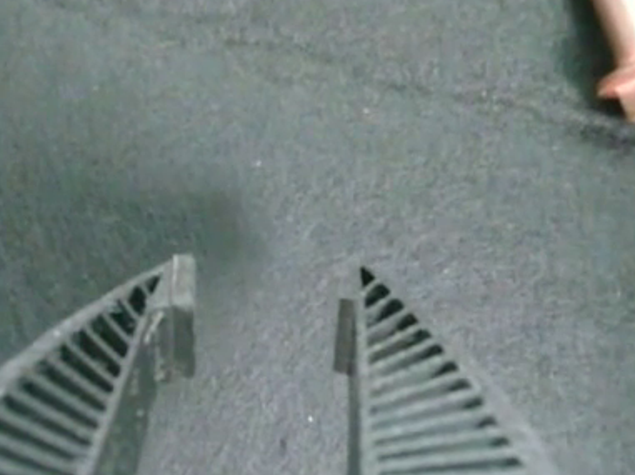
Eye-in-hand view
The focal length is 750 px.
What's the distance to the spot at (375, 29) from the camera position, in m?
roughly 0.171 m
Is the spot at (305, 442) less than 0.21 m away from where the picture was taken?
yes
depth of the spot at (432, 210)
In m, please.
roughly 0.164 m
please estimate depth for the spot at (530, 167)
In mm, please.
roughly 167 mm
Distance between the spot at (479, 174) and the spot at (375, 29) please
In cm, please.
roughly 4.0 cm
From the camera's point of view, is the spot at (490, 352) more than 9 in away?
no
